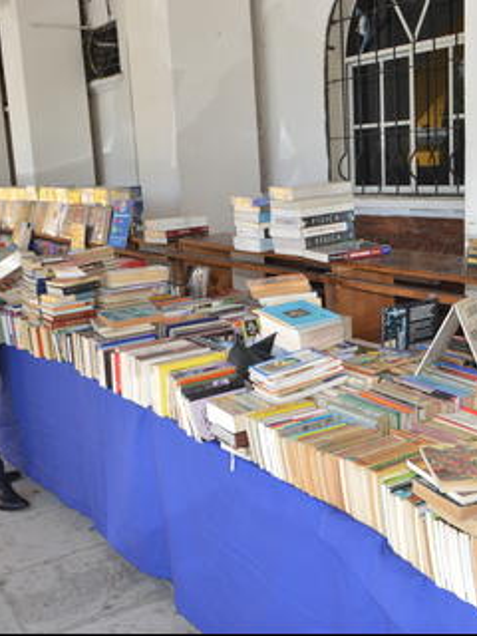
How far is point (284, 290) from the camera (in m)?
2.742
